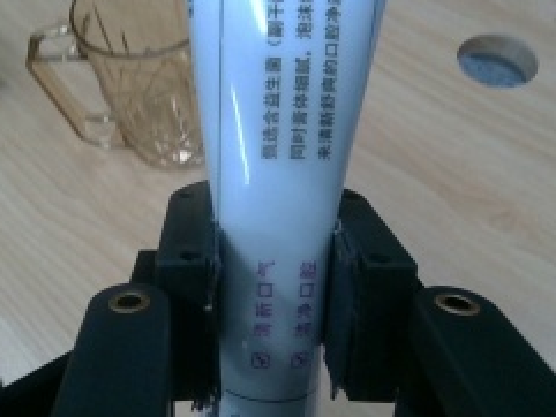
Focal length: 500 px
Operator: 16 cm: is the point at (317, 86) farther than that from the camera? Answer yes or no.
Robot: no
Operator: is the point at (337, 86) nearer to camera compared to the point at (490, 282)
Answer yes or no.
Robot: yes
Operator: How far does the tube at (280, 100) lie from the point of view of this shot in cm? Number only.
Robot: 7.6
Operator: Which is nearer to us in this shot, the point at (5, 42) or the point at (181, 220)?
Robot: point at (181, 220)
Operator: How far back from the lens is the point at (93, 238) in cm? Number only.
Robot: 28.6
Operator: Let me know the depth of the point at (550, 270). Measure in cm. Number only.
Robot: 27.8
